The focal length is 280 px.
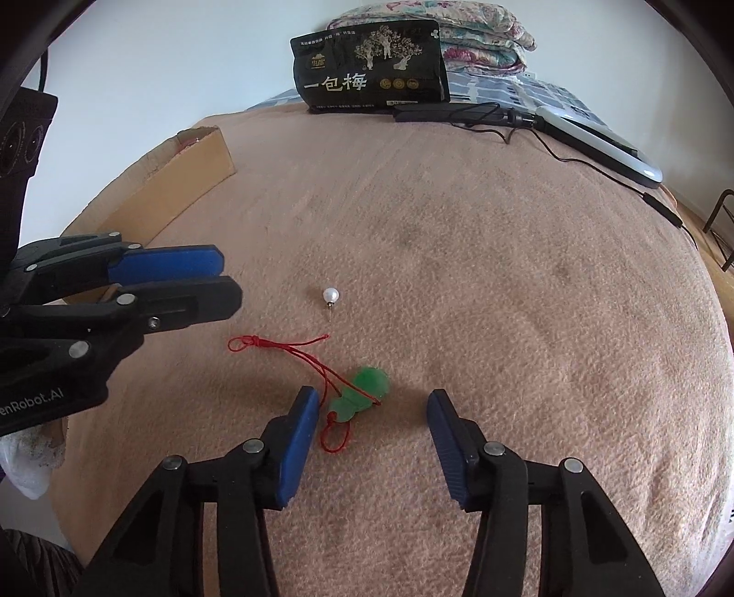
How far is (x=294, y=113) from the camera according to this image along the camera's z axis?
399 mm

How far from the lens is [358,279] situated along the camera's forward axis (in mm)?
164

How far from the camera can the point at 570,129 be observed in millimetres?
255

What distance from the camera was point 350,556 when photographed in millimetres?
88

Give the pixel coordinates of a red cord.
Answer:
(293, 351)

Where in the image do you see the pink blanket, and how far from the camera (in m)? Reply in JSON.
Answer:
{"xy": [504, 299], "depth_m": 0.147}

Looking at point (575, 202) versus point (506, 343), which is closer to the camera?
point (506, 343)

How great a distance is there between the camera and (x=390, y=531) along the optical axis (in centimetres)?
9.4

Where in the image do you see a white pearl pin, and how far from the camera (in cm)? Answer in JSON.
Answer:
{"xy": [330, 296], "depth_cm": 15.4}

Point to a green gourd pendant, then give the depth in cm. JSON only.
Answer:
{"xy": [364, 392], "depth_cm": 12.4}

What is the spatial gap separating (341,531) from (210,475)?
0.07 m

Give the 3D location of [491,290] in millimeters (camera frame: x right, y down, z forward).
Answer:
(70, -16, 151)

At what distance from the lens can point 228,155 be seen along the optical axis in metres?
0.26

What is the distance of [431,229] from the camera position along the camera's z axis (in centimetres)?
18.2

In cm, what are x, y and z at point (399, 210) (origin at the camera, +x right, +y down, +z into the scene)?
(2.3, -8.0, 19.7)

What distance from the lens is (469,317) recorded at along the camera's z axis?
143mm

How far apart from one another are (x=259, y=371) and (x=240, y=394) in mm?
16

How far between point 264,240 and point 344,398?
135 mm

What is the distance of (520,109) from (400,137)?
370 millimetres

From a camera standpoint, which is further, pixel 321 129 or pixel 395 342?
pixel 321 129

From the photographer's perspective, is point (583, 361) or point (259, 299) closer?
point (583, 361)
